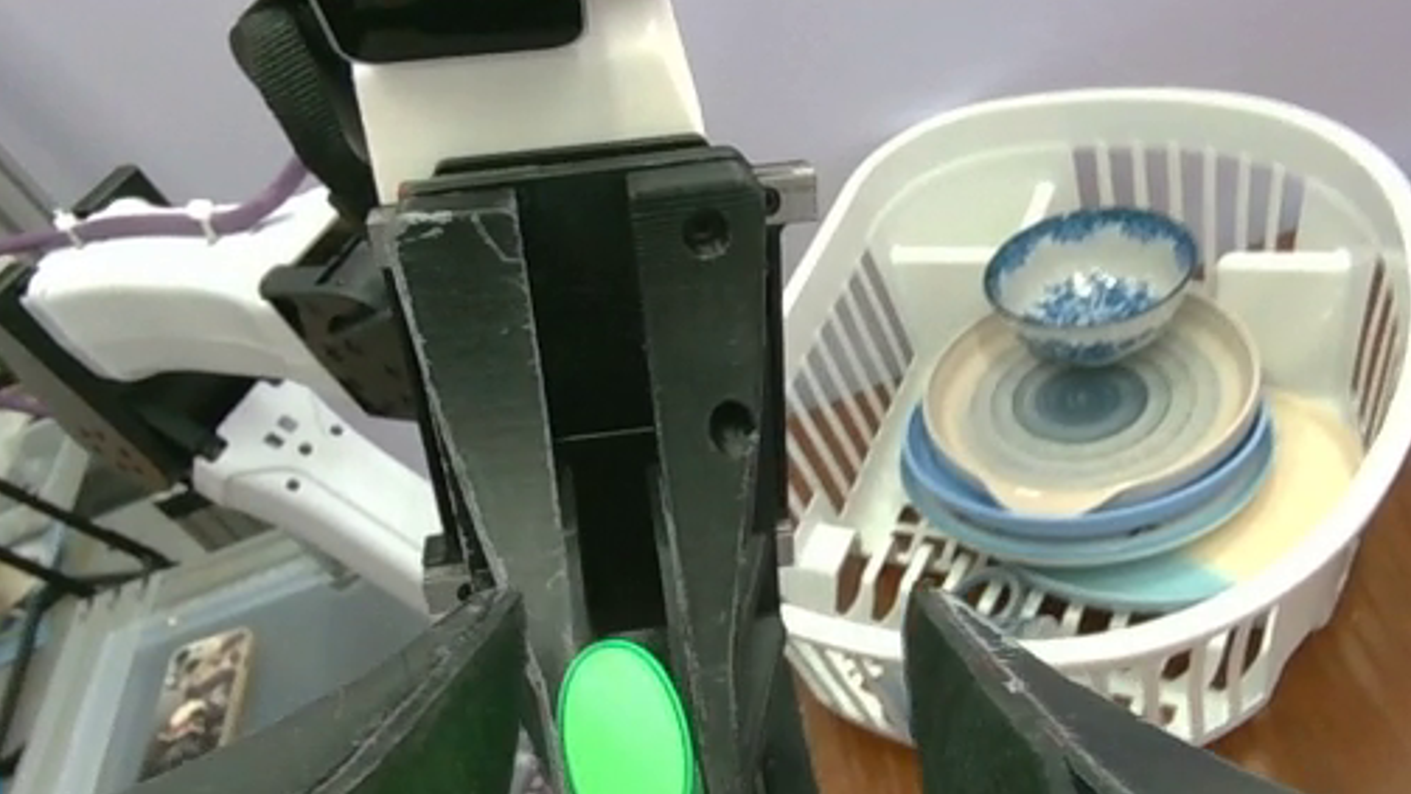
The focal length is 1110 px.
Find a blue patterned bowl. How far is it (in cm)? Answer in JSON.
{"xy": [1087, 281], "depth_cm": 68.1}
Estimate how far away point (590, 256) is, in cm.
19.4
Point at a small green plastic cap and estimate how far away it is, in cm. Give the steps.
Location: (626, 739)
Opposite edges: (571, 787), (694, 759)
Apparent span = √((694 − 571)² + (787 − 759)²) = 126 px
Real span ≈ 1.8 cm
Distance from the camera = focal length × real span ÷ apparent span = 1110 × 1.8 ÷ 126 = 15.9 cm
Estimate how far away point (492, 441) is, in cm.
18.3
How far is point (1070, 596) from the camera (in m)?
0.57
